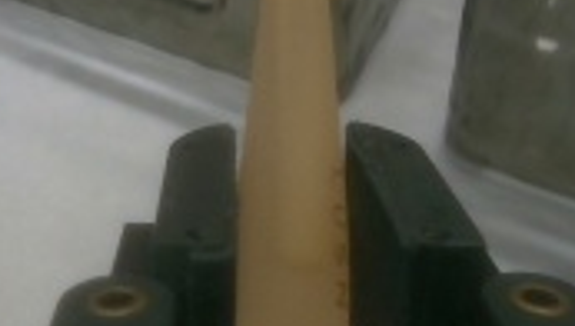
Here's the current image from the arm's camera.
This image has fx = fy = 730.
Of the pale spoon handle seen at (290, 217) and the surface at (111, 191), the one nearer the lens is the pale spoon handle seen at (290, 217).
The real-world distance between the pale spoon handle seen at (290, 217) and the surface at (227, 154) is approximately 1.2 cm.
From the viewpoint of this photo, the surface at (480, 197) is 20.7 cm away.
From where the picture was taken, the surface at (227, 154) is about 8.9 cm away.
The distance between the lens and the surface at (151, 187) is 21.7 cm.
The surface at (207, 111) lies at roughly 22.9 cm from the camera.
